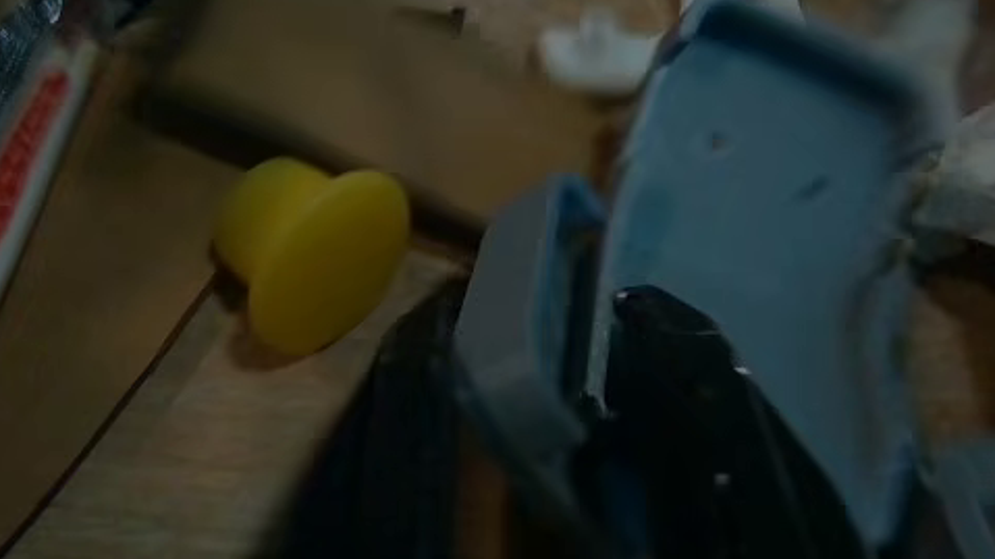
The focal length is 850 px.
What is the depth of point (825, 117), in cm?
14.4
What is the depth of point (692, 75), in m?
0.14
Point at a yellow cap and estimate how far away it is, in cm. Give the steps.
Location: (314, 242)
Opposite edges: (293, 354), (321, 171)
Size in the image = √((321 − 293)² + (354 − 171)²) = 185 px
Actual size ≈ 2.8 cm
Depth = focal length × actual size / size in the image = 850 × 2.8 / 185 = 12.9 cm
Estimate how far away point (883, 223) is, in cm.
14.2
